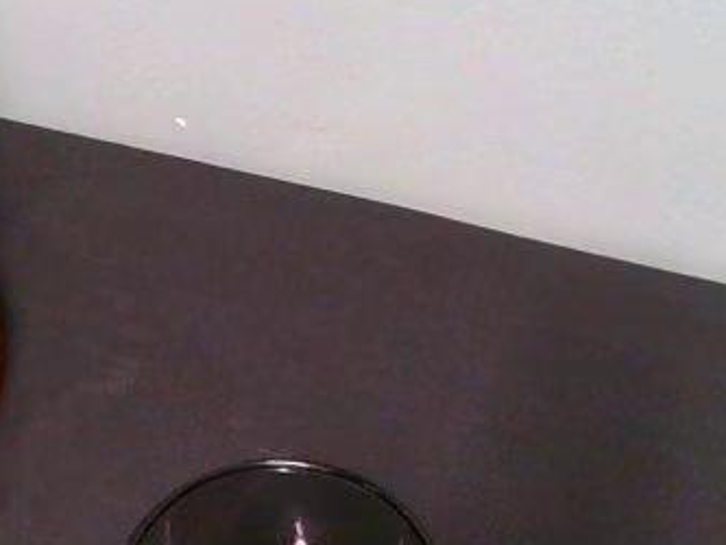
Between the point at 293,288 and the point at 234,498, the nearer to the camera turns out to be the point at 234,498.
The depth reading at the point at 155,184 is 386 mm.
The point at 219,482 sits 182 mm from the camera.
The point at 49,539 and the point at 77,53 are 257 mm apart.
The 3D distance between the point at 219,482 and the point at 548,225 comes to 214 mm.
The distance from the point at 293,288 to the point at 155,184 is 102 mm.
